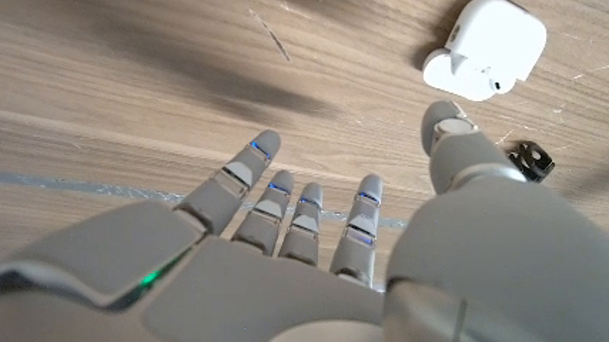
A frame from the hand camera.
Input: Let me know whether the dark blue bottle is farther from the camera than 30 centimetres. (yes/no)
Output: I can't see the dark blue bottle here.
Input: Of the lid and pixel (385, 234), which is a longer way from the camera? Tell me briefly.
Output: Pixel (385, 234), by depth.
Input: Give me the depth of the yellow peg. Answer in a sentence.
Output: There isn't a yellow peg in this view.
